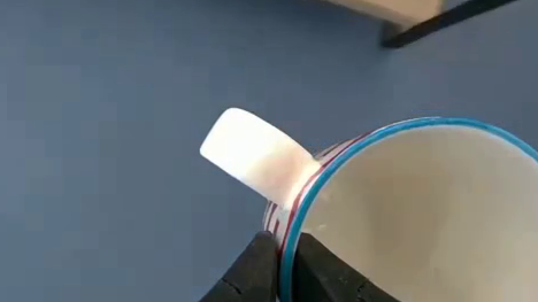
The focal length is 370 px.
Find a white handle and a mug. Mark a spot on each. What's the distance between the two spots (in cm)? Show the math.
White handle: pixel (247, 147), depth ~ 10.2 cm
Mug: pixel (431, 199), depth ~ 12.6 cm
Gap across the image ~ 6.4 cm
Depth gap = 12.6 - 10.2 = 2.4 cm
Distance = sqrt(gap across the image**2 + depth gap**2) = sqrt(6.4**2 + 2.4**2) = 6.8 cm
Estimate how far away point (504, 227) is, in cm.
11.8
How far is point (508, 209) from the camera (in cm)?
11.5
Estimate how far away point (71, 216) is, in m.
0.208
